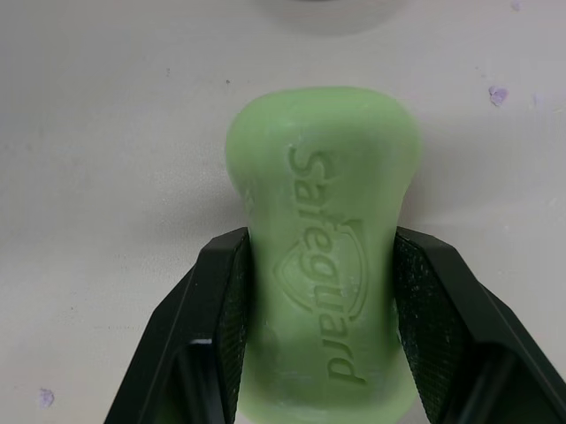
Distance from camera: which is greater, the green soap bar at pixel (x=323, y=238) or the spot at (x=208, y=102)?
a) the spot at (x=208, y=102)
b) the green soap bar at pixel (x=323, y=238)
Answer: a
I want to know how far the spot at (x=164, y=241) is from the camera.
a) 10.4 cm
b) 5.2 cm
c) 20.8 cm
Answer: a
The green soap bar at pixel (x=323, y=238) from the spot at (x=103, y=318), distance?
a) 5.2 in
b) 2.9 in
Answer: b
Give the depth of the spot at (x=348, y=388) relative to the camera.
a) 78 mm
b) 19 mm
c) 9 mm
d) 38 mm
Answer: a
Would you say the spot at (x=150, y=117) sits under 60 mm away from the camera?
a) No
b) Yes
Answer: a
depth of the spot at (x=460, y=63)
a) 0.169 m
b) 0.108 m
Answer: b
